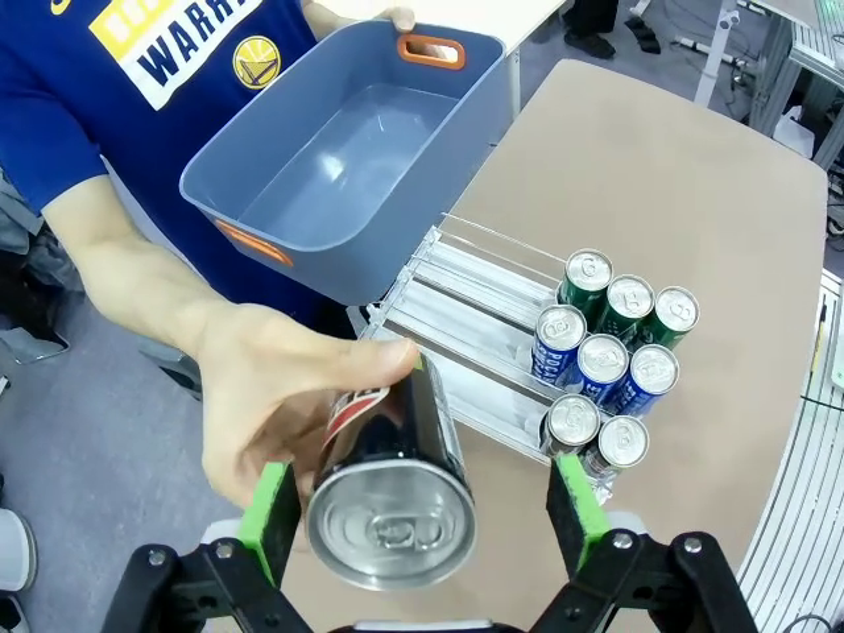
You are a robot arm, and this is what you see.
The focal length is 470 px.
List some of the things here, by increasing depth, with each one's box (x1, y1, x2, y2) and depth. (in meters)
- blue t-shirt: [0, 0, 327, 324], 0.368 m
- blue soda can: [607, 344, 679, 417], 0.428 m
- blue soda can: [560, 334, 629, 406], 0.445 m
- green soda can: [637, 286, 699, 349], 0.450 m
- green soda can: [596, 274, 654, 346], 0.466 m
- blue soda can: [531, 306, 586, 385], 0.467 m
- green soda can: [557, 249, 612, 331], 0.483 m
- silver can rack: [363, 216, 564, 464], 0.644 m
- black shoe: [625, 16, 661, 54], 2.062 m
- black shoe: [564, 32, 616, 59], 2.100 m

